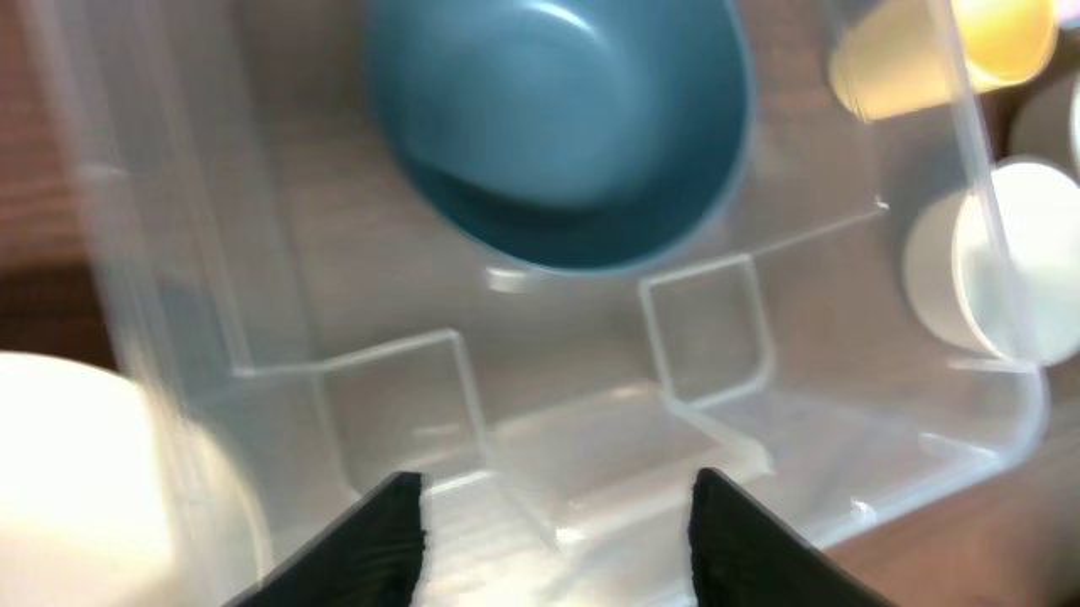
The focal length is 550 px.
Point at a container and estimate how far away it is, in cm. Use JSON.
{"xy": [331, 334], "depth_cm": 26.1}
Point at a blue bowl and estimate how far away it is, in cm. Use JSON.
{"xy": [564, 108], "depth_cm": 28.5}
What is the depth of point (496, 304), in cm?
28.3
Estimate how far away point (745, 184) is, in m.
0.324
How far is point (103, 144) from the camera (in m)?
0.238
